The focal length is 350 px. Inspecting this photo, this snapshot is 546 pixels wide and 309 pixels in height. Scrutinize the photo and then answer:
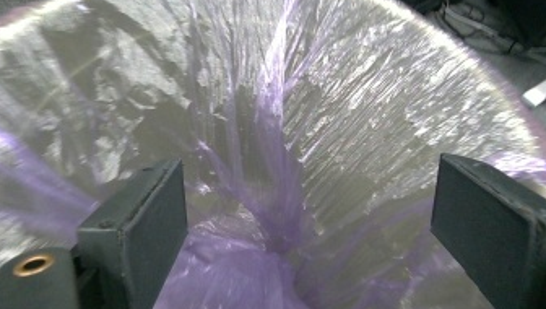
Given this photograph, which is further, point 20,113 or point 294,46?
point 294,46

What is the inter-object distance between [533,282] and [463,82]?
115mm

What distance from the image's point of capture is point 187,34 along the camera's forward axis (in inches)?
6.84

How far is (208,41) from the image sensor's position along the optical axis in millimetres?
179

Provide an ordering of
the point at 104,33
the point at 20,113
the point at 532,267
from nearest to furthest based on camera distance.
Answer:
the point at 532,267
the point at 20,113
the point at 104,33

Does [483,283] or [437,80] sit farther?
[437,80]

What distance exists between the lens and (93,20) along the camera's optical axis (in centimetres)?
15.5

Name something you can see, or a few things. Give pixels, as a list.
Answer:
- purple-tinted bag liner (285,140)

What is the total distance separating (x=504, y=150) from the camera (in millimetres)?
140

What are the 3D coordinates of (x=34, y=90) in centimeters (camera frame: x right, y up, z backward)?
(-9.4, 2.6, -14.0)

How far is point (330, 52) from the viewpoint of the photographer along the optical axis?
0.18 meters

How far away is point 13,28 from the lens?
13.4 cm

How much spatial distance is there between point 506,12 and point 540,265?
1985mm

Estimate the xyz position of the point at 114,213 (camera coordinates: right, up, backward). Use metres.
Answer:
(-0.030, -0.011, -0.068)

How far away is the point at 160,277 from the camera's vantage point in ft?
0.27

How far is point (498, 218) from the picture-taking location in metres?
0.07

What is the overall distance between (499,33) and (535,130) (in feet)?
6.19

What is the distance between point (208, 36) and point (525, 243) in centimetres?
15.8
